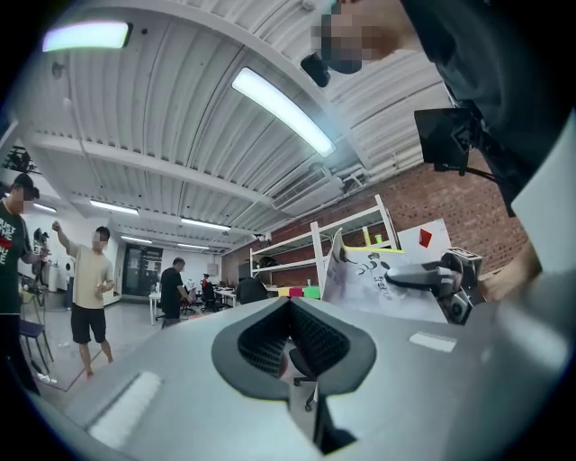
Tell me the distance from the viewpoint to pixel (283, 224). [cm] Estimated at 360.6 cm.
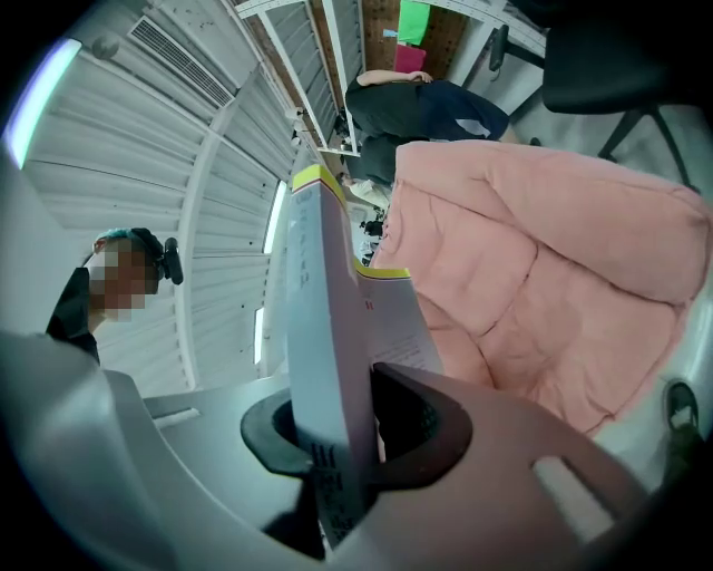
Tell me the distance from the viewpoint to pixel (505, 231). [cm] Estimated at 37.6 cm.
